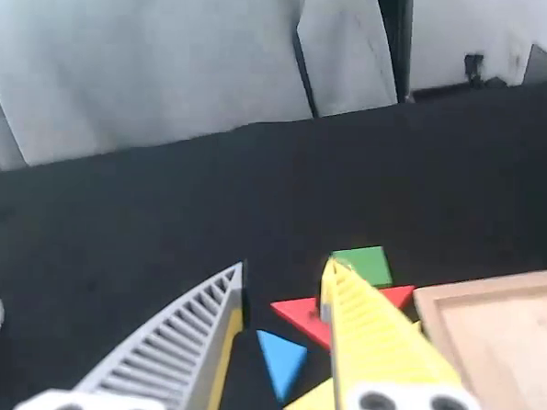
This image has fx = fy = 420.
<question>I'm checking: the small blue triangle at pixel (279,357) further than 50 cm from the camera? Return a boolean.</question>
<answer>false</answer>
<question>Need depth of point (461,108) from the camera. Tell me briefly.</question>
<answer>43.3 cm or so.</answer>
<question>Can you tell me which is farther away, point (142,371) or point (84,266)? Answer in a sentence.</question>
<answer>It would be point (84,266).</answer>
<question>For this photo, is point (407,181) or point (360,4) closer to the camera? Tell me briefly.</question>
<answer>point (407,181)</answer>
